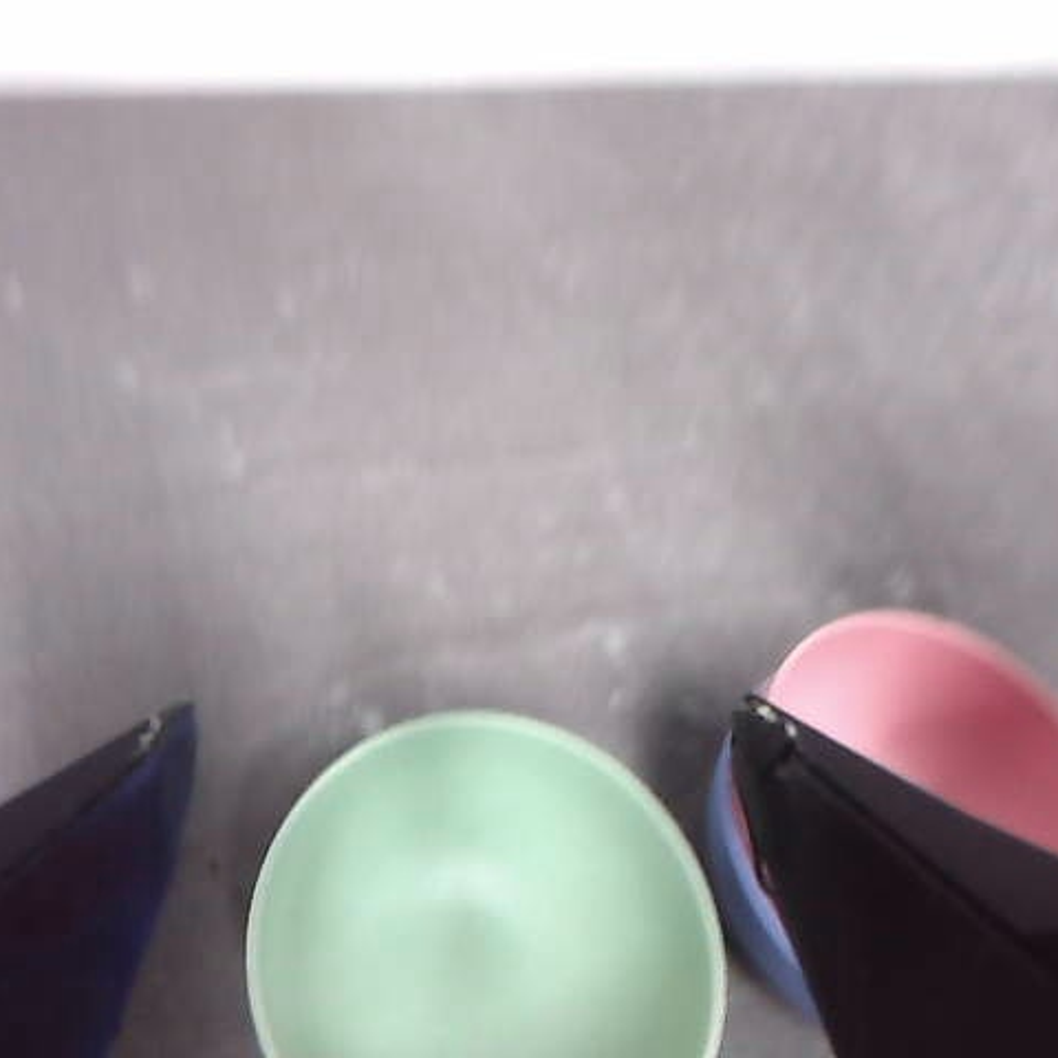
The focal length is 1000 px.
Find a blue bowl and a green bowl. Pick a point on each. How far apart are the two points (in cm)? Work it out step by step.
Blue bowl: pixel (750, 915), depth: about 35.3 cm
Green bowl: pixel (477, 891), depth: about 38.3 cm
Gap across the image: about 9.6 cm
Depth gap = 38.3 - 35.3 = 3.0 cm
Distance = sqrt(gap across the image^2 + depth gap^2) = sqrt(9.6^2 + 3.0^2) = 10.1 cm
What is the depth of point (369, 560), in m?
0.488
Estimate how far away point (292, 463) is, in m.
0.519
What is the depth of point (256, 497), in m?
0.501
